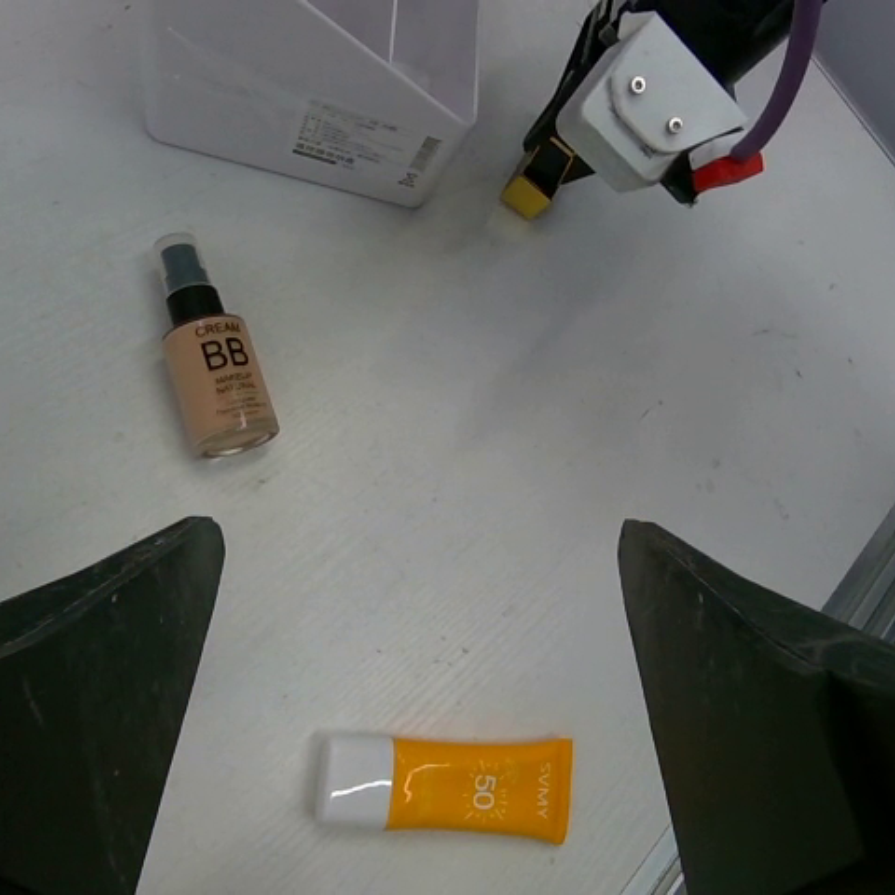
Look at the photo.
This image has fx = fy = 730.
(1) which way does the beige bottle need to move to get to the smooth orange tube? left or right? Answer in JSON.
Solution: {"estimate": "right"}
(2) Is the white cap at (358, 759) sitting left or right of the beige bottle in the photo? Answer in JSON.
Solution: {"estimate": "right"}
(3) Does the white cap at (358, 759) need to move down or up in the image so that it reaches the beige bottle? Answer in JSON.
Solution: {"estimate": "up"}
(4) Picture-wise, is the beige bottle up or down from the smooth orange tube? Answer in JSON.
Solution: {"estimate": "up"}
